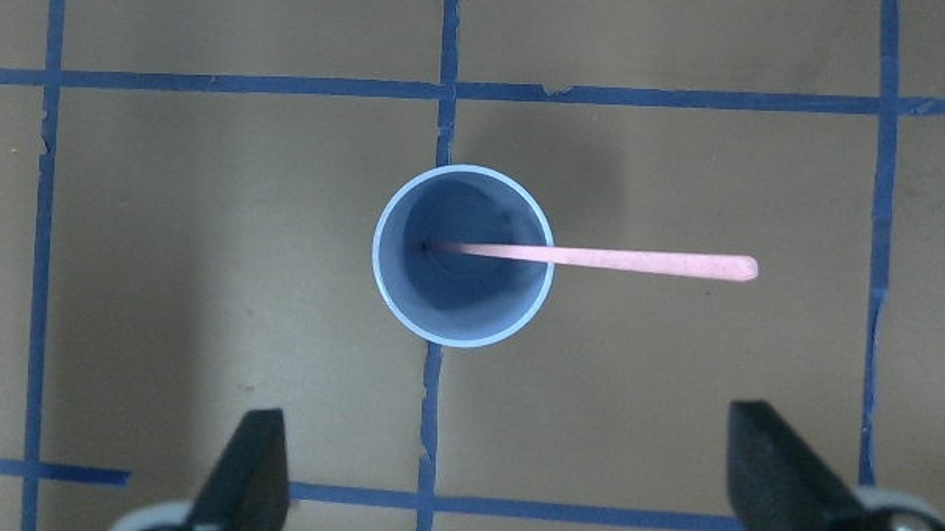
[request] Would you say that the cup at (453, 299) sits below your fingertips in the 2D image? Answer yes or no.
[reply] No
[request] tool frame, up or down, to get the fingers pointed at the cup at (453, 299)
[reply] down
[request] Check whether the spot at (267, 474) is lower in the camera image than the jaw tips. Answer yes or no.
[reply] Yes
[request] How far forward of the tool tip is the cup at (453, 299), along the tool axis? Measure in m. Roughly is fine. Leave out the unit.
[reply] 0.22
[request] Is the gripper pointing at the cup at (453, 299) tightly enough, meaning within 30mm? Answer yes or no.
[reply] No
